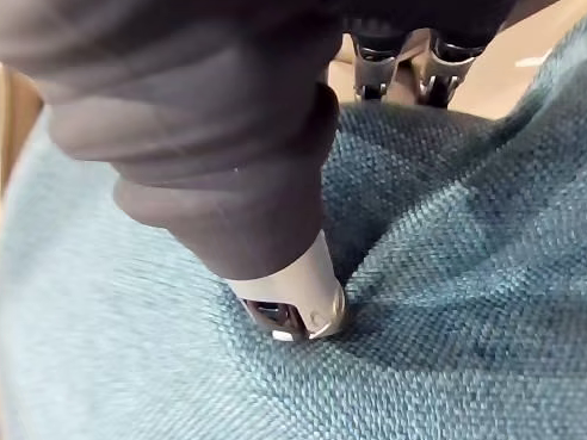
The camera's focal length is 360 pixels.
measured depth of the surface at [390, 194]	0.105 m.
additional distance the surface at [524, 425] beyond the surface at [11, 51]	0.046 m.
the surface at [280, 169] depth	0.069 m.
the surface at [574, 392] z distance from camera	0.099 m.
